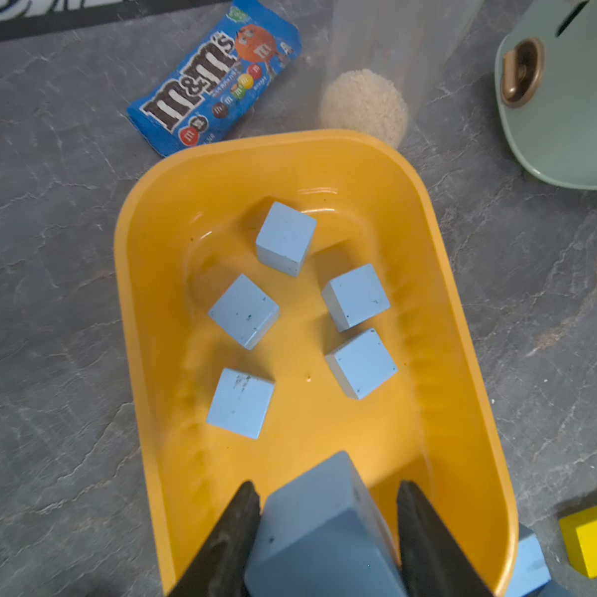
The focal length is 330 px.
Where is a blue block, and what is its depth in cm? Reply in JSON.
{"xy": [355, 299], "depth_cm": 20.4}
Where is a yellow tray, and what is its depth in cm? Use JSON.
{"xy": [419, 432], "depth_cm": 22.6}
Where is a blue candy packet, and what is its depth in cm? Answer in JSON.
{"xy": [190, 110], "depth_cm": 23.0}
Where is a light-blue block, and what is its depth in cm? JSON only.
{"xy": [243, 312], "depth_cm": 19.2}
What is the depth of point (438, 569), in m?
0.062
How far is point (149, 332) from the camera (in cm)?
16.2
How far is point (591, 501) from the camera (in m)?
0.242
